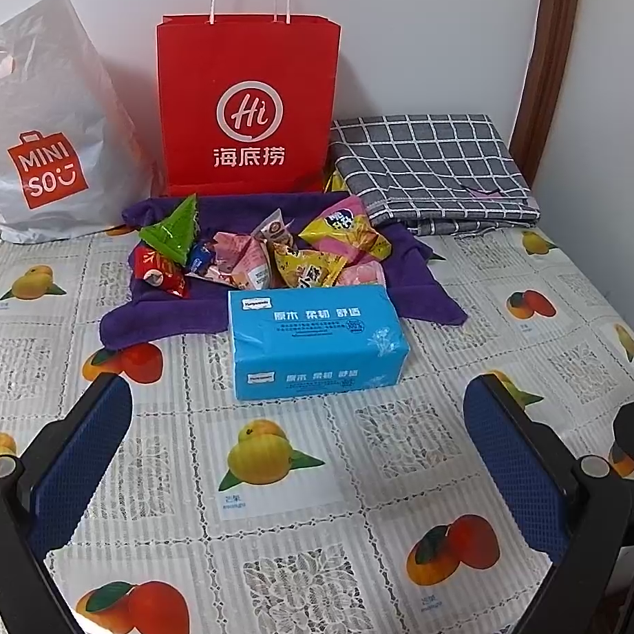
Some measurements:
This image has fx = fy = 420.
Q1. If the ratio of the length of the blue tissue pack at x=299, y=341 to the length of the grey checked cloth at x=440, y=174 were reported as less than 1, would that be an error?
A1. No

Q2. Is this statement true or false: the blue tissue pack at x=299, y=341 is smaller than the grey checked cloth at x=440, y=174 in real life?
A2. True

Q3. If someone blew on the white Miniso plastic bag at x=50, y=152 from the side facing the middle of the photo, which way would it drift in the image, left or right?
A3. Left

